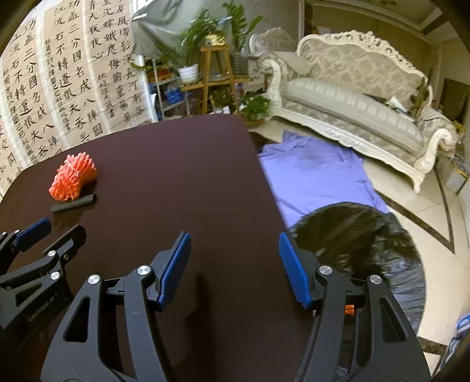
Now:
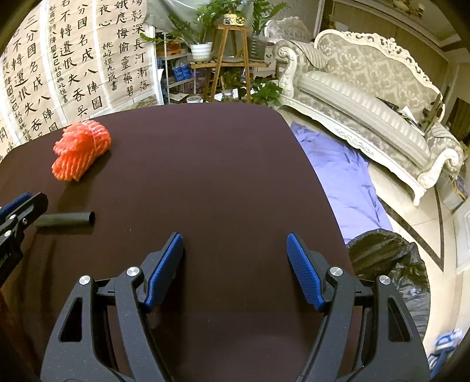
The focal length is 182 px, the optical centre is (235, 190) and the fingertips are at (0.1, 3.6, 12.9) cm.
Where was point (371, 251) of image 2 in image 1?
[344, 226]
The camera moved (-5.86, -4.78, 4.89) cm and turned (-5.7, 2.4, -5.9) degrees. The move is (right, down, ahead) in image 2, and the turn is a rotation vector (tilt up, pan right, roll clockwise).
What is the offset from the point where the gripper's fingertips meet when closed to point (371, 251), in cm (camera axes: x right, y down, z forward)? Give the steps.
In image 1: (344, 226)
Lens distortion: too large to triangulate
Depth by eye ≈ 22.6 cm
Right of the camera ≈ 22.4 cm
Down from the camera ≈ 10.0 cm
From the fingertips = (right, down, depth) - fingertips = (22.4, 10.0, 22.6) - (0.1, 3.6, 12.9) = (22.3, 6.4, 9.7) cm
Between the fingers? no
